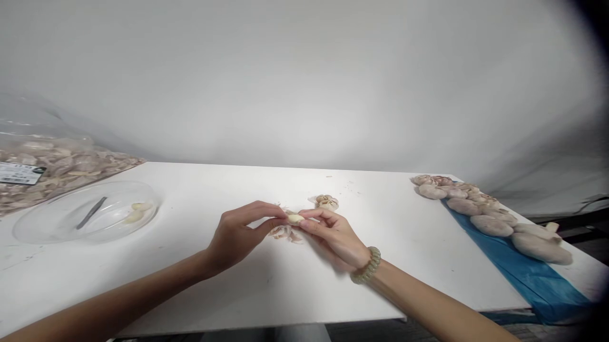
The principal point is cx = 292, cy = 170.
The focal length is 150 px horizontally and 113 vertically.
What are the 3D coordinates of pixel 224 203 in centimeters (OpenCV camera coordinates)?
(-15.1, 9.7, 33.5)

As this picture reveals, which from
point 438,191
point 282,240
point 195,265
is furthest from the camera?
point 438,191

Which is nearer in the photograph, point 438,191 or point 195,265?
point 195,265

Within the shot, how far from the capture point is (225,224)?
0.174 meters

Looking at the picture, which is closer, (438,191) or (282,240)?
(282,240)

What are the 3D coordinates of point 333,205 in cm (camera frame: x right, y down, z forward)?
(8.7, 9.9, 31.7)

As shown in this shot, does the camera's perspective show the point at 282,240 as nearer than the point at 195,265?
No

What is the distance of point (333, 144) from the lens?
60.8cm

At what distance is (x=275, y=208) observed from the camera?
0.210 meters

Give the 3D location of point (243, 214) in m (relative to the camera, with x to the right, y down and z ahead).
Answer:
(-0.060, 0.072, 0.182)

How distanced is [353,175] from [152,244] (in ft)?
1.646

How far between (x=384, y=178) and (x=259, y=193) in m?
0.400

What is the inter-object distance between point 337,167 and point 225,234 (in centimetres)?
54.0

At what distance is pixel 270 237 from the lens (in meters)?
0.271

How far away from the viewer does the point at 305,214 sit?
0.228 m

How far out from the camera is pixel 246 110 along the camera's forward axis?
1.864ft

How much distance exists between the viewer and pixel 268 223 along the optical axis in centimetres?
20.7

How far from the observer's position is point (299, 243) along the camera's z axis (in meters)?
0.266

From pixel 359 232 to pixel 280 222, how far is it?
0.603 ft

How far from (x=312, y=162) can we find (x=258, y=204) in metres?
0.450

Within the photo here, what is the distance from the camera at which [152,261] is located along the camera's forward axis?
0.221 m

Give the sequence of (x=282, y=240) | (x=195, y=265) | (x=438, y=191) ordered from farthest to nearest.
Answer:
(x=438, y=191) > (x=282, y=240) > (x=195, y=265)

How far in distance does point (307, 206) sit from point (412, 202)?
0.932 ft
